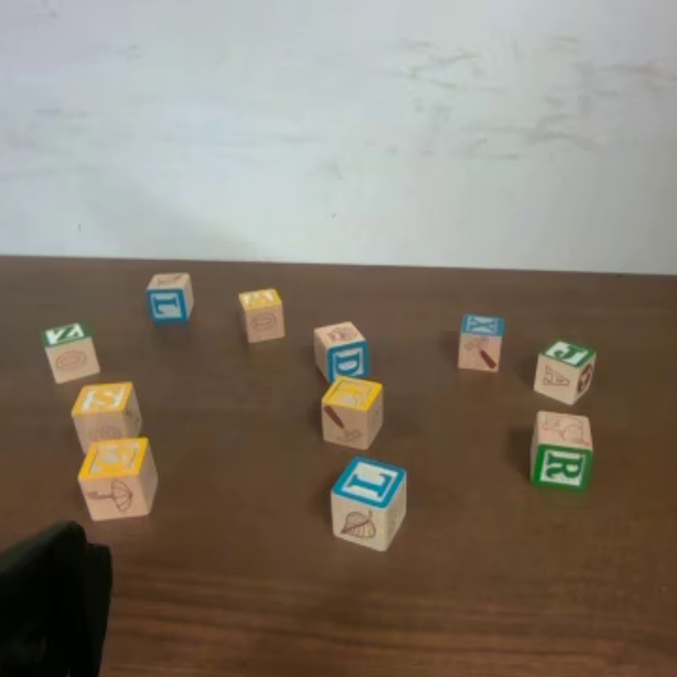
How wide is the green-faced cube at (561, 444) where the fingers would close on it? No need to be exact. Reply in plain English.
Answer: It measures about 3 cm.
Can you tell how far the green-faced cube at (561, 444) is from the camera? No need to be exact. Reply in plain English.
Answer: About 34 cm.
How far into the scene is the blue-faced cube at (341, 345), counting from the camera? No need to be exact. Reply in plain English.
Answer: The camera is 43 cm from the blue-faced cube at (341, 345).
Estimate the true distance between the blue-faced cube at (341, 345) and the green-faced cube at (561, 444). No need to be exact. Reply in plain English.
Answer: Straight line: 17 cm.
